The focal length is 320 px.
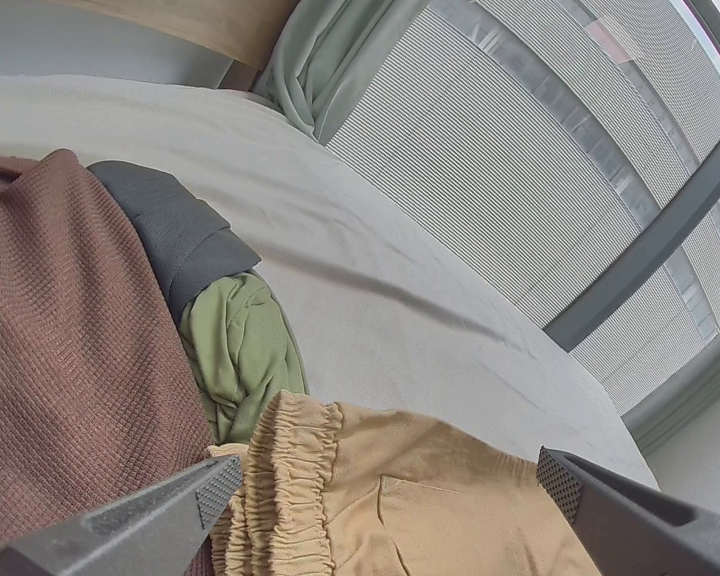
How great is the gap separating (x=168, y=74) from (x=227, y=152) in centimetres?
41.1

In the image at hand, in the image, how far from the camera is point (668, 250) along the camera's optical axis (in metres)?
0.960

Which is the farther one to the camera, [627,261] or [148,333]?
[627,261]

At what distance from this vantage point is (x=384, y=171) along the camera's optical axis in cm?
110.5

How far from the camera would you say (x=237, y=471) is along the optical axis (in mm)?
86

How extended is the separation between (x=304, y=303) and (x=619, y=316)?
59.17 inches

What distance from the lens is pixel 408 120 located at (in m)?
1.020

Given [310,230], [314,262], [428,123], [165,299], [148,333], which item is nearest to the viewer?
[148,333]

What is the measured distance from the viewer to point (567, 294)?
4.091ft

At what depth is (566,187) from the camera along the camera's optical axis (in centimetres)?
104.3

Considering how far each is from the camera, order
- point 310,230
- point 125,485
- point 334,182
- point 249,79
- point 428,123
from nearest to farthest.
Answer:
point 125,485, point 310,230, point 334,182, point 249,79, point 428,123

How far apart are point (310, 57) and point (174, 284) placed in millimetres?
963

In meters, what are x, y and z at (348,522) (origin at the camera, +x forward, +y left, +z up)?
(0.128, 0.007, -0.112)

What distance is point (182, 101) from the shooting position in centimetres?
49.1

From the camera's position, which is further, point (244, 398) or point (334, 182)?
point (334, 182)

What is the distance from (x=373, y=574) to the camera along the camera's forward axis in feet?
0.367

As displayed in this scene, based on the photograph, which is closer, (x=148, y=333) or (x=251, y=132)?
(x=148, y=333)

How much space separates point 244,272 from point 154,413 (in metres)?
0.123

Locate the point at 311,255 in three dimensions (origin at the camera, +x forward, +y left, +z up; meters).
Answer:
(0.376, 0.059, 0.039)

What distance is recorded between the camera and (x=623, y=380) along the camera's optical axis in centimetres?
127.8

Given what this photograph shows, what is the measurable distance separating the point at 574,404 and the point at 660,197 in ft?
3.523

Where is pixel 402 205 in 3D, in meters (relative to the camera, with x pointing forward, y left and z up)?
(1.143, -0.155, 0.306)

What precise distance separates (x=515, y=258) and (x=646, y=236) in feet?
2.095
